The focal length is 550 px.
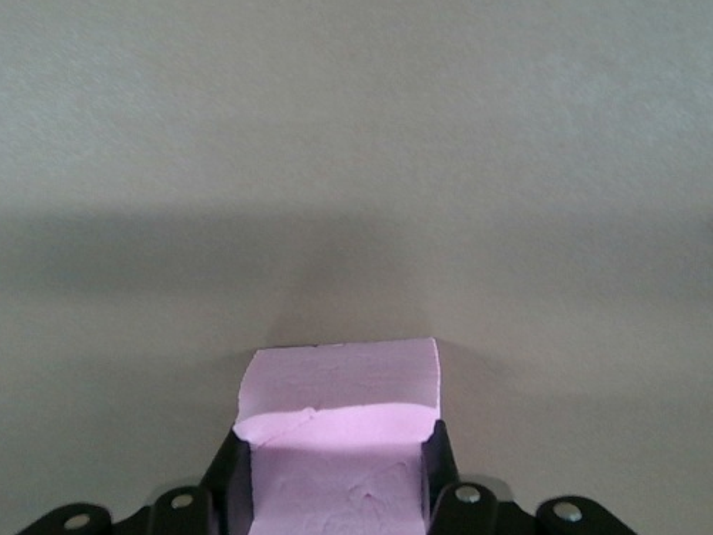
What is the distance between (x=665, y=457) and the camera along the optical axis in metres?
0.20

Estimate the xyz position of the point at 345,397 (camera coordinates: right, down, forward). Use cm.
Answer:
(-0.3, 3.5, 14.9)

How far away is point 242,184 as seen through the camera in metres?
0.19

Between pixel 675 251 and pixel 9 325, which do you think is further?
pixel 9 325

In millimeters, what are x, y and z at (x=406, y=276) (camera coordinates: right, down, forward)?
(17, 3, 192)

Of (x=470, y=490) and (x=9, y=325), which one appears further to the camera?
(x=9, y=325)

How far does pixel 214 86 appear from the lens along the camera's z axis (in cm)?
18.6

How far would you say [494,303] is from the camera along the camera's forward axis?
0.19 meters

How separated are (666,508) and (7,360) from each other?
0.25 metres

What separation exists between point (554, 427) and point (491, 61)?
0.13 m

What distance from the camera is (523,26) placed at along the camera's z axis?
176mm

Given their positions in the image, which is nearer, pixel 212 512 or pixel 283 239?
pixel 212 512

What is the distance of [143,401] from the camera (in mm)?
206

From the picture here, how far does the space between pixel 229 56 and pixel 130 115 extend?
0.133 ft

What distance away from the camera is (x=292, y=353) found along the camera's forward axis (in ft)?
0.62

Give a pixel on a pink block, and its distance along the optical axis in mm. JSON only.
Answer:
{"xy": [336, 436], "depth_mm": 144}

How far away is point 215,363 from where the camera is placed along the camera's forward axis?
202 millimetres

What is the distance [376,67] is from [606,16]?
0.253 feet
